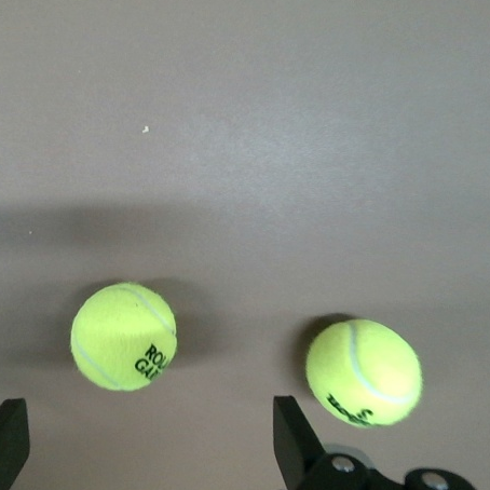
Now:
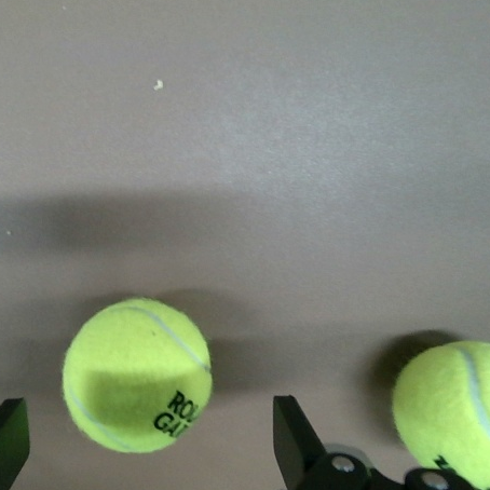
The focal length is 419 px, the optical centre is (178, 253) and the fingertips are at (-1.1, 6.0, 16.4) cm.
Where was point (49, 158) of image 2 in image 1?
[62, 178]
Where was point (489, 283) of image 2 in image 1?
[377, 279]
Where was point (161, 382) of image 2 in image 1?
[140, 338]
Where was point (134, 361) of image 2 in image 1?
[122, 323]
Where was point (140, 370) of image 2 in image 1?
[126, 329]
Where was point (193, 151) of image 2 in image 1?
[169, 177]
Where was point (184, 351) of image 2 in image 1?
[157, 318]
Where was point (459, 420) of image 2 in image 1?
[341, 368]
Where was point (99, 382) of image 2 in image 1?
[98, 337]
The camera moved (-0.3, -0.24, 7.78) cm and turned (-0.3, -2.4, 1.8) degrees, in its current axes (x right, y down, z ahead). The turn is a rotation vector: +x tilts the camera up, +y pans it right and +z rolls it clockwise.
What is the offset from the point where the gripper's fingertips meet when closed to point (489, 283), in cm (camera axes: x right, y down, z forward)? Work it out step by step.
In image 1: (377, 279)
Lens distortion: small
With the camera's turn undone = (377, 279) rotated by (0.3, 2.4, -1.8) degrees = (400, 271)
Disparity in x = 400 - 489 = -89 px
Pixels from centre = 400 - 178 = 222 px
Depth = (focal length * move right - pixels from centre * move ahead) / disparity = (419 * (-0.3) - 222 * 7.78) / (-89) = (-125.7 - 1727.16) / (-89) = -1852.86 / (-89) = 20.8 cm
Right of the camera ~ 15.6 cm
Down from the camera ~ 1.5 cm
Offset = (right, down, depth) - fingertips = (15.6, 1.5, 20.8) - (-1.1, 6.0, 16.4) = (16.7, -4.5, 4.4) cm
Between the fingers? no
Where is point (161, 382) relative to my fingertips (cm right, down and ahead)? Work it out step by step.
In image 1: (140, 338)
Lens distortion: small
With the camera's turn undone = (140, 338) rotated by (0.3, 2.4, -1.8) degrees = (160, 336)
Disparity in y = 336 - 382 = -46 px
Pixels from centre = 336 - 253 = 83 px
Depth = (focal length * move down - pixels from centre * move ahead) / disparity = (419 * (-0.24) - 83 * 7.78) / (-46) = (-100.56 - 645.74) / (-46) = -746.3 / (-46) = 16.2 cm
Right of the camera = (x - centre x) * depth / focal length = (161 - 178) * 16.2 / 419 = -0.7 cm
Down from the camera = (y - centre y) * depth / focal length = (382 - 253) * 16.2 / 419 = 5.0 cm
Offset = (right, down, depth) - fingertips = (-0.7, 5.0, 16.2) - (-1.1, 6.0, 16.4) = (0.4, -1.0, -0.2) cm
Between the fingers? yes
